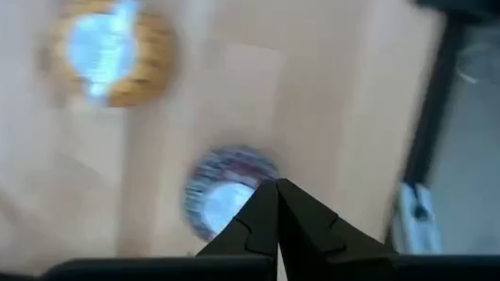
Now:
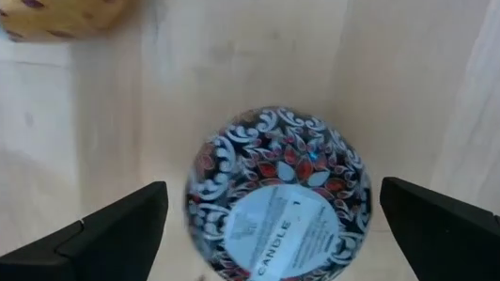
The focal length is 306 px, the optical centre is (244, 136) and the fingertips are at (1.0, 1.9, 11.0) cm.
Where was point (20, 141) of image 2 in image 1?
[88, 159]
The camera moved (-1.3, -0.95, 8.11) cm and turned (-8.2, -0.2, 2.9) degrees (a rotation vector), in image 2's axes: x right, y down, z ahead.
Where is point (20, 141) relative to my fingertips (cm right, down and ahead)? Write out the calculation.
Match in image 1: (88, 159)
Lens distortion: small
Without the rotation = (88, 159) rotated by (8.2, 0.2, -2.9) degrees = (90, 123)
Parallax in x = 90 - 20 = 70 px
Pixels from centre = 90 - 244 = -154 px
Depth = (focal length * move right - pixels from centre * move ahead) / parallax = (306 * (-1.3) - (-154) * 8.11) / 70 = (-397.8 - (-1248.94)) / 70 = 851.14 / 70 = 12.2 cm
Right of the camera: about -9.1 cm
Down from the camera: about 0.2 cm
From the fingertips = (right, down, depth) - fingertips = (-9.1, 0.2, 12.2) - (1.0, 1.9, 11.0) = (-10.1, -1.7, 1.2) cm
Between the fingers? no
